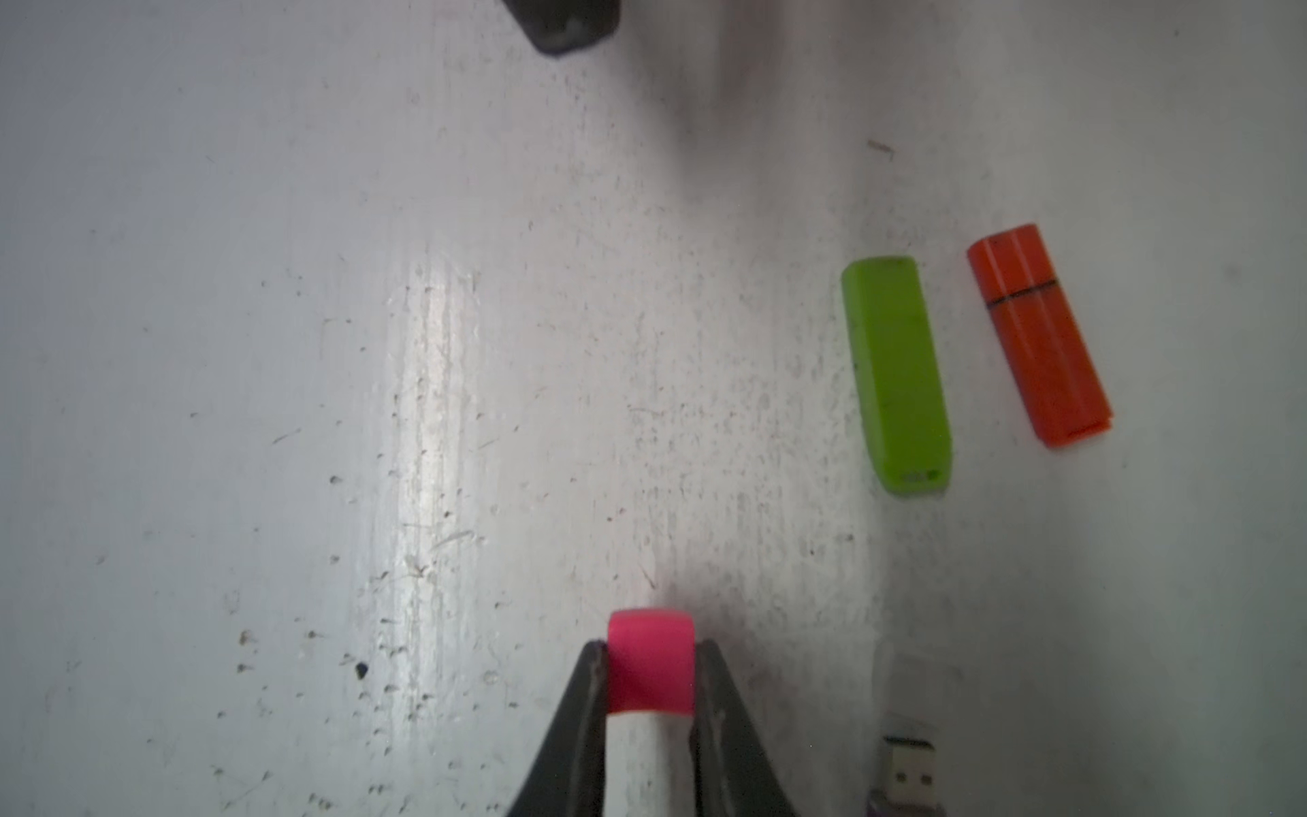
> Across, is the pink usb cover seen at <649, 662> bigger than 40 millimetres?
Nope.
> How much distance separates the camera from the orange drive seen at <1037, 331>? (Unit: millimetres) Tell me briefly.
It's roughly 122 millimetres from the lens.
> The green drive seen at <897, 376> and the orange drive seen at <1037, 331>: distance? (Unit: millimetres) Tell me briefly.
Approximately 40 millimetres.
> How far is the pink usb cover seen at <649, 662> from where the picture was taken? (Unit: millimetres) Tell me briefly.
Depth: 90 millimetres.
